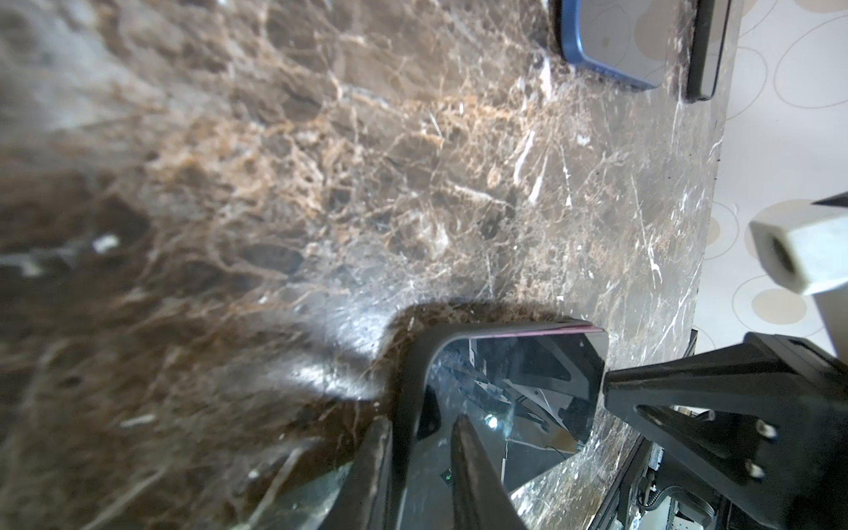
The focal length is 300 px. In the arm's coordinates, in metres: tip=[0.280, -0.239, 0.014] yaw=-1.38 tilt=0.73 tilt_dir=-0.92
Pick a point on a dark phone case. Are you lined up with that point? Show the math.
Dark phone case: pixel (414, 367)
Spot straight below the gripper: (417, 437)
Offset right in the image ~ 0.003 m
Offset up in the image ~ 0.020 m
Image right, in the arm's axes = (cos(yaw), sin(yaw)) = (cos(-1.38), sin(-1.38)) = (0.190, -0.982)
Image up, in the arm's axes = (-sin(yaw), cos(yaw)) = (0.982, 0.190)
Move = offset right * image right + offset up * image up = 0.003 * (0.190, -0.982) + 0.020 * (0.982, 0.190) = (0.020, 0.001) m
New position = tip + move = (0.280, -0.239) + (0.020, 0.001) = (0.300, -0.238) m
Length of the move = sqrt(0.020**2 + 0.001**2) = 0.02002 m
Lined up (within 0.02 m)? 0.02002 >= 0.02, so no
